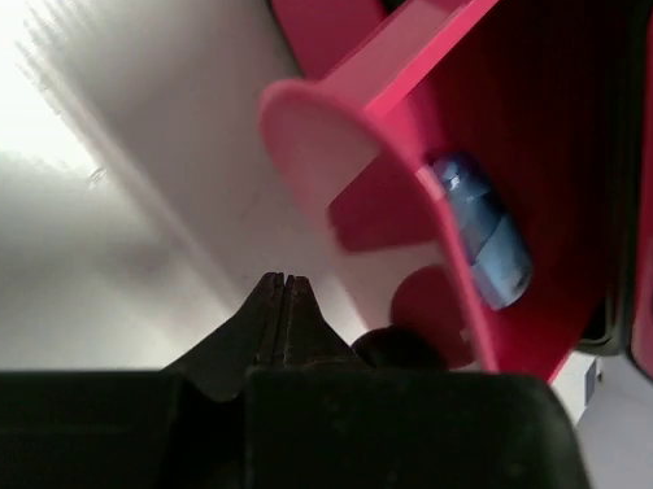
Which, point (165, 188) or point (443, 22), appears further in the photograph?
point (165, 188)

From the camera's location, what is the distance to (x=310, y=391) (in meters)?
0.03

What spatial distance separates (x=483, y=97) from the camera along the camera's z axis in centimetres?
15.1

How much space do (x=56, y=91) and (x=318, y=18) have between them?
0.275 feet

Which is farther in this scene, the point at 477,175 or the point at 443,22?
the point at 477,175

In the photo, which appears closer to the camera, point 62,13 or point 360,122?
point 360,122

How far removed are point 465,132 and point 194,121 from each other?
0.309 feet

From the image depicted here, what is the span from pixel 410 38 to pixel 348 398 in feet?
0.28

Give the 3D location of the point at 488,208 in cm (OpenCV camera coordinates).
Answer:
(5.3, -1.2, 17.0)

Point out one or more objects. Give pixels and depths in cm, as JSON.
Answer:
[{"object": "open drawer", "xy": [345, 165], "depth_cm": 10.0}, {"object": "small black knob", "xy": [399, 344], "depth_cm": 14.4}]

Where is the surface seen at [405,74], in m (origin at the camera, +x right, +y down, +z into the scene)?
(0.014, -0.030, 0.091)

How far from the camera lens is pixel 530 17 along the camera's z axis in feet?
0.41

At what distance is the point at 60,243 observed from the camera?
0.533ft

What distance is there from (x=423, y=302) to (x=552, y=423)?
9.3cm

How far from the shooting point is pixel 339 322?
282 millimetres

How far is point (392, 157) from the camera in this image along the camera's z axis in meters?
0.09

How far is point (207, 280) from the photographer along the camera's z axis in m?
0.21

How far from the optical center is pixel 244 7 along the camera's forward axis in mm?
179
